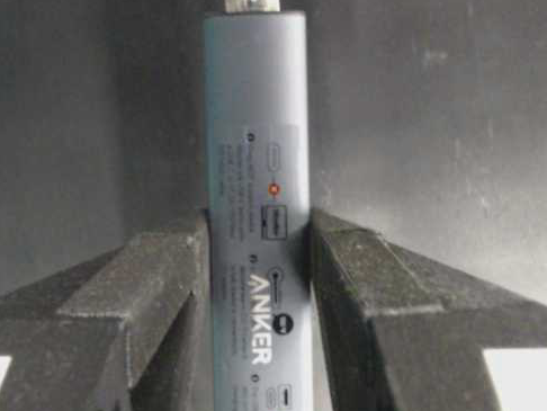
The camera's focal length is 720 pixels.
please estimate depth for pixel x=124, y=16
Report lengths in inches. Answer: 7 inches.
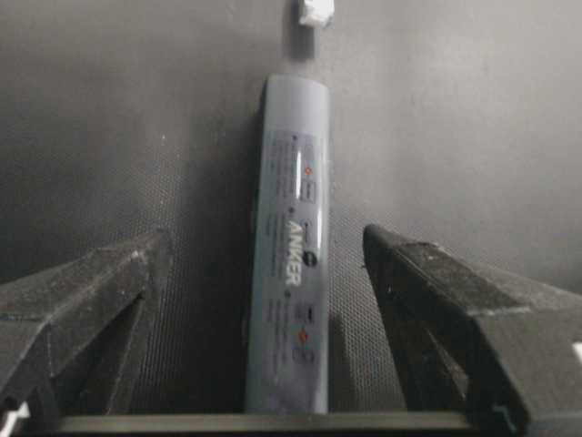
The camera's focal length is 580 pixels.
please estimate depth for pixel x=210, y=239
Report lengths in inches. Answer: 6 inches.
